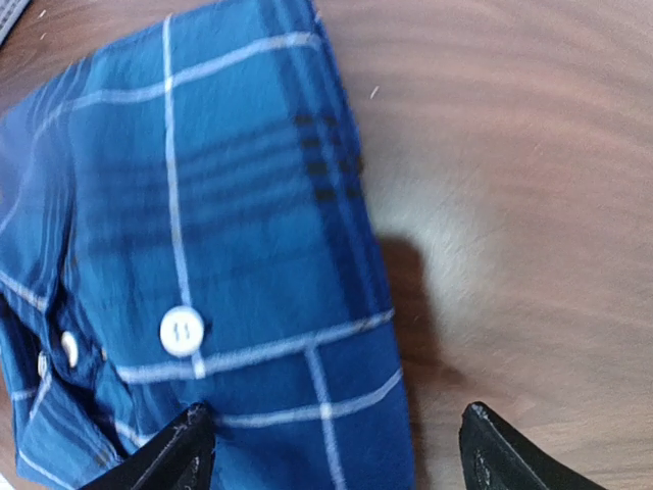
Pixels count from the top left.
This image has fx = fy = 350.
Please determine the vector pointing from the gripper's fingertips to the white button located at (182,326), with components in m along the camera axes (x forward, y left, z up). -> (-0.001, 0.045, 0.031)
